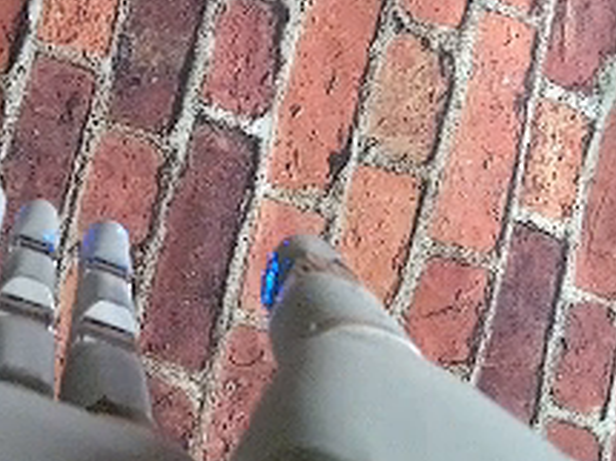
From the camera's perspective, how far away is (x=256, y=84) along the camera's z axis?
1.760 ft

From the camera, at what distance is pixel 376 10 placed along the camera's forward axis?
0.571 m

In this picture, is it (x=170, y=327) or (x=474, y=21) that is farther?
(x=474, y=21)

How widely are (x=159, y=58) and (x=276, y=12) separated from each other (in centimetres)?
10.2

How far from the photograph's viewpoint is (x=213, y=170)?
524 millimetres

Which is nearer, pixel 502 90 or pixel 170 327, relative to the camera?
pixel 170 327

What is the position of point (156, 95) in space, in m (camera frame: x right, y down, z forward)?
(-0.120, -0.101, 0.506)

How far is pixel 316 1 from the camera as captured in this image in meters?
0.554

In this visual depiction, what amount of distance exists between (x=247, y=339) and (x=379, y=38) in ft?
0.822

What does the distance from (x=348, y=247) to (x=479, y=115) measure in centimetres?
14.7

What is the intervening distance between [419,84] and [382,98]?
1.27 inches

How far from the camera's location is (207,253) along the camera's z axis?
0.523 meters

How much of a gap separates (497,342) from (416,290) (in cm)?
7.8

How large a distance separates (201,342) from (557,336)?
29.9 cm

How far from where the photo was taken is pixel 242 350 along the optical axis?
53.5 centimetres

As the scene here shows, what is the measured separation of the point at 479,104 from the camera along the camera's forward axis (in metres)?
0.604

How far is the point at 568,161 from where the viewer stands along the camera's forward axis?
0.644 metres

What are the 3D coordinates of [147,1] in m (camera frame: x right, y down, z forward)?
(-0.127, -0.172, 0.505)

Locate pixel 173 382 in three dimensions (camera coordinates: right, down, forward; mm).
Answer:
(-108, 115, 514)

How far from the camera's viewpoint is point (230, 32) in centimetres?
52.9
